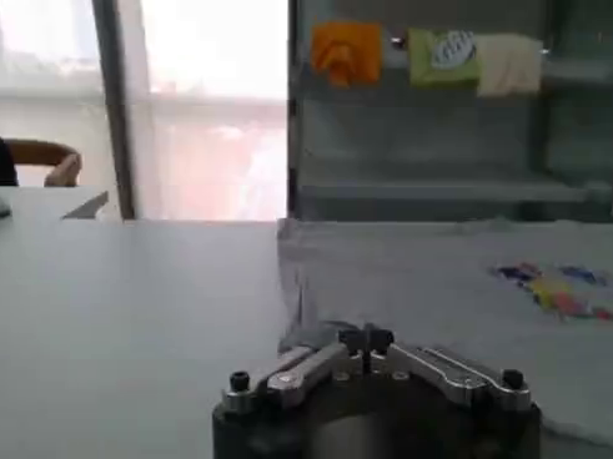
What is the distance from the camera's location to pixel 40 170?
66.49 inches

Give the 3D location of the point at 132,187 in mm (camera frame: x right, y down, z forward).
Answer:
(-725, -175, 1792)

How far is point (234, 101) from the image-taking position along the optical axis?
1661 millimetres

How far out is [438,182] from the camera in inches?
48.15

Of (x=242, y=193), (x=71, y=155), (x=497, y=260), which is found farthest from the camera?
(x=242, y=193)

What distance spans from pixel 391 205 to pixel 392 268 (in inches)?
42.64

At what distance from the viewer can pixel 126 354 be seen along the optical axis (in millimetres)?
336

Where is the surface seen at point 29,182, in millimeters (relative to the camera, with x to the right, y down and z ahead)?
(-1084, -183, 1698)

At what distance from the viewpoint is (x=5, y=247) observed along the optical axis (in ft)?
1.776

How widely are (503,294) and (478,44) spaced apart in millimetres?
902

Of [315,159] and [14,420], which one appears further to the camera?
[315,159]

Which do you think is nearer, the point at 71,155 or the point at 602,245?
the point at 602,245

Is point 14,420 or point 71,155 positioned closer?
point 14,420

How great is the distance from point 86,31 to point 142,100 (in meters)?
0.300

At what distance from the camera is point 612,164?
1.136 m

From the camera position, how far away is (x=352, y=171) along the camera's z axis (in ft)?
4.319

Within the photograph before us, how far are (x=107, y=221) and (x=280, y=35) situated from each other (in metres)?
1.193

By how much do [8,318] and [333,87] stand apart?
4.141ft

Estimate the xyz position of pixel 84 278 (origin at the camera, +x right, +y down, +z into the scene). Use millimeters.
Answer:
(-240, 54, 464)

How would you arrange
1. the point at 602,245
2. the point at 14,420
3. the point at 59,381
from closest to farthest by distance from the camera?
the point at 14,420 < the point at 59,381 < the point at 602,245

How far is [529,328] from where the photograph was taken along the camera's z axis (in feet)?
1.210

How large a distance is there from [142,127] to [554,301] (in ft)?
5.447

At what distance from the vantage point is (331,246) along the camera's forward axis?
558 mm
